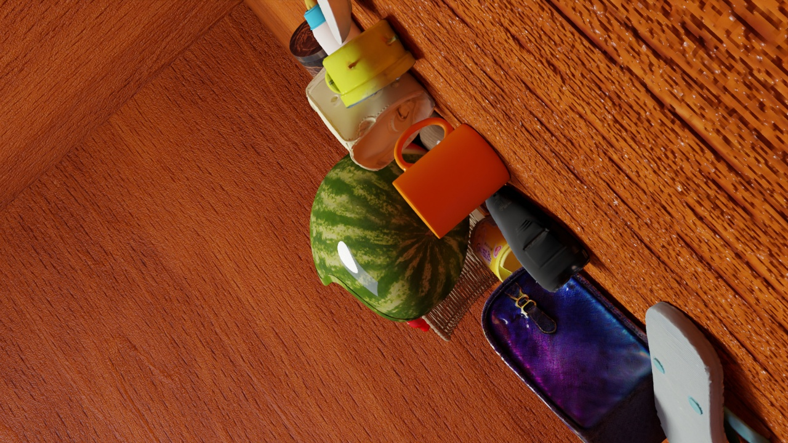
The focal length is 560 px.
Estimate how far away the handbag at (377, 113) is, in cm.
64.7
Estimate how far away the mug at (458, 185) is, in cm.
59.4
